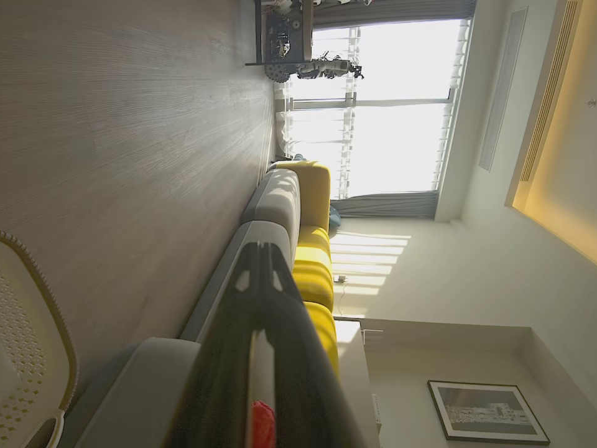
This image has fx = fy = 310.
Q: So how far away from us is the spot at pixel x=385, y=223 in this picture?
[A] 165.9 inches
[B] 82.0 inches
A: [A] 165.9 inches
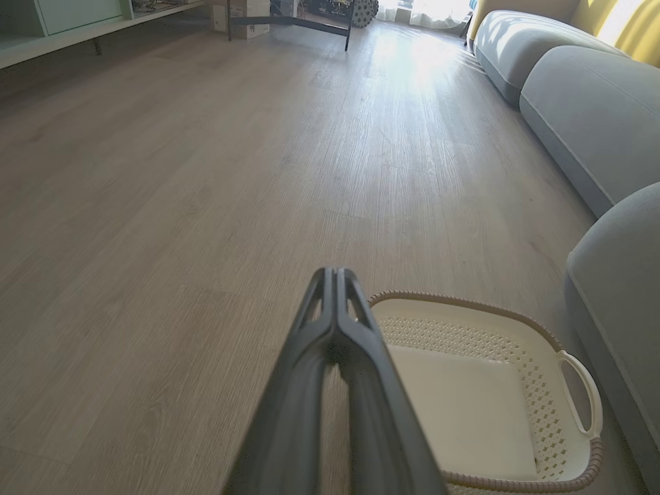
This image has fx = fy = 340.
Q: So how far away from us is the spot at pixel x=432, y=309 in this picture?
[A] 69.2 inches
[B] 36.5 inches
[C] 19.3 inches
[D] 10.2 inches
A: [C] 19.3 inches
